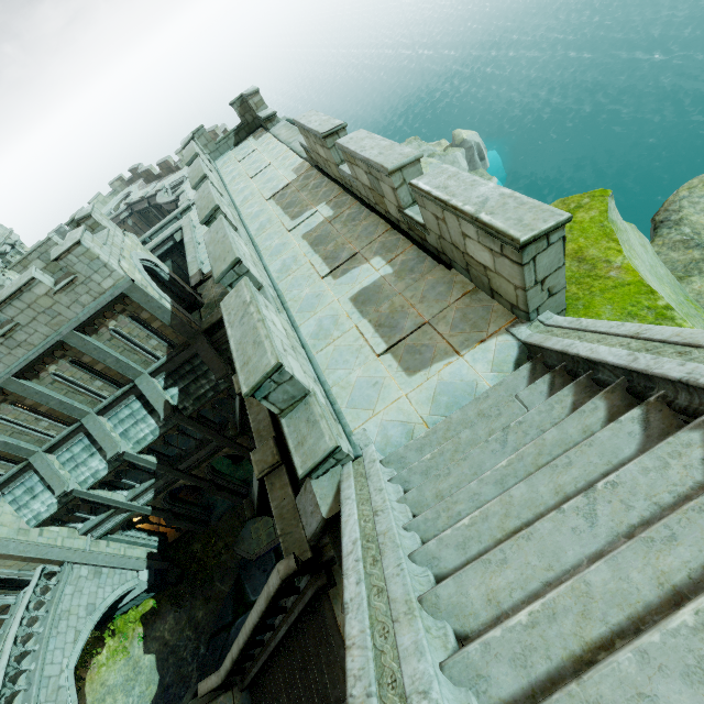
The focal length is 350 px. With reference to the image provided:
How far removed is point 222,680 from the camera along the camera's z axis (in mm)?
10789

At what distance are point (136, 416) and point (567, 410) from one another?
18785mm

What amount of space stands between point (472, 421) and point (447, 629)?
86.9 inches

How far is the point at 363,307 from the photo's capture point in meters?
6.15

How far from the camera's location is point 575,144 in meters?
45.4

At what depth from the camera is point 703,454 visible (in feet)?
6.83

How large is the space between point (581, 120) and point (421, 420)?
60269 mm

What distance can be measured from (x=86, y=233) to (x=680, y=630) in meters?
16.9

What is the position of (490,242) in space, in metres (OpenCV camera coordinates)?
(1.59, -1.26, 4.05)

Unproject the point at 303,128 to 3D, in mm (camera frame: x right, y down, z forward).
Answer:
(-1257, -5748, 9039)

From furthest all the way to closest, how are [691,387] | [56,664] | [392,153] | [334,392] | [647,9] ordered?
1. [647,9]
2. [56,664]
3. [392,153]
4. [334,392]
5. [691,387]

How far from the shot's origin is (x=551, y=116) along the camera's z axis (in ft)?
163

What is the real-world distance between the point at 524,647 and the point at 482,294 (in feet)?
13.9

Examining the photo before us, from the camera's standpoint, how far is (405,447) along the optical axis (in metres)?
4.16

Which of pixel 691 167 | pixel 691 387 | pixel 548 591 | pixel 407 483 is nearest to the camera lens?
pixel 548 591

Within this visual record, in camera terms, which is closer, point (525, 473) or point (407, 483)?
point (525, 473)

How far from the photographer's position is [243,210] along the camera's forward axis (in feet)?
36.8

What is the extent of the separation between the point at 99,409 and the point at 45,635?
10116mm

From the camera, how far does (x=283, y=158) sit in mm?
12258

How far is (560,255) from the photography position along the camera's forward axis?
3928 mm

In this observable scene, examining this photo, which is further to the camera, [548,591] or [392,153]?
[392,153]

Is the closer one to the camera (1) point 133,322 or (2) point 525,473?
(2) point 525,473

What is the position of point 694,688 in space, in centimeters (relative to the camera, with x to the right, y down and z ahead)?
(134, 131, 137)
